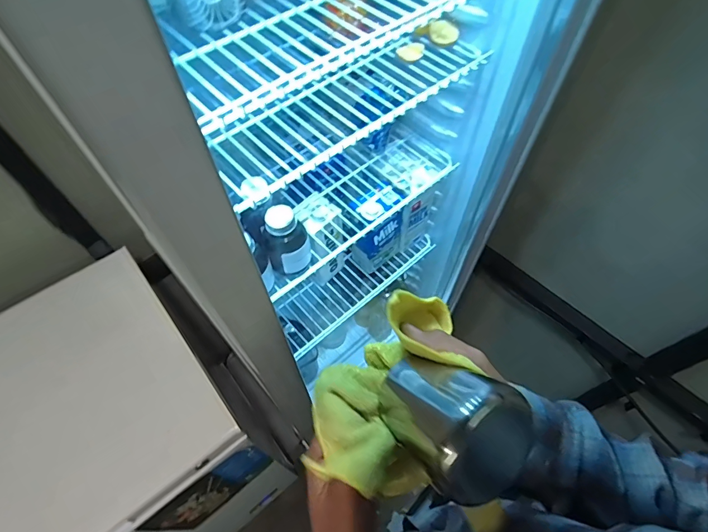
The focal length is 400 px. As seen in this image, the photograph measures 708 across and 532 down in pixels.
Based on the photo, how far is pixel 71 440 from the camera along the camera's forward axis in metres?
0.889

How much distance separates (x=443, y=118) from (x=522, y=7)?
0.727 ft

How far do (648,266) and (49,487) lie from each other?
1.304 meters

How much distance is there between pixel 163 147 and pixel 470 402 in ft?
0.754

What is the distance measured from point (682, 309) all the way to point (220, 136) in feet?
3.055

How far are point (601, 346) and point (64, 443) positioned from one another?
4.006 feet

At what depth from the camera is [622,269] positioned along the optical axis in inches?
32.84

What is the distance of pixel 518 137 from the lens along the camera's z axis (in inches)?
23.60

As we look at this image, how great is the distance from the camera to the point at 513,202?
86.4 cm

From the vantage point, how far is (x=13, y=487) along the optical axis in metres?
0.782

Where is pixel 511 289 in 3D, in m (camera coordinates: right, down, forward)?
(0.399, 0.060, 1.009)

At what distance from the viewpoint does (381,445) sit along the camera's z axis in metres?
0.281

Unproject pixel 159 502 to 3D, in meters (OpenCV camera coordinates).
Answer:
(-0.309, 0.376, 0.635)

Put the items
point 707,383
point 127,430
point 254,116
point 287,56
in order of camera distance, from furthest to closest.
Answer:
point 127,430, point 707,383, point 287,56, point 254,116

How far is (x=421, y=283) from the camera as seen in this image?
115.5 cm

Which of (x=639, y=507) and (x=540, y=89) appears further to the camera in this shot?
(x=540, y=89)

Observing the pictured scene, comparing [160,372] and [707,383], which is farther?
[160,372]

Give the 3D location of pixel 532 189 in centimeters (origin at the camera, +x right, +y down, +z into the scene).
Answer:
(36.5, -15.6, 81.5)

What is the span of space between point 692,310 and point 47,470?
136.9 cm

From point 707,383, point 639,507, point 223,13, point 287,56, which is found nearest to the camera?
point 639,507

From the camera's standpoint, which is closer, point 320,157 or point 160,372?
point 320,157

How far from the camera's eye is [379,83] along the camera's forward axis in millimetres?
522

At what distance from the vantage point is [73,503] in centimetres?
83.5
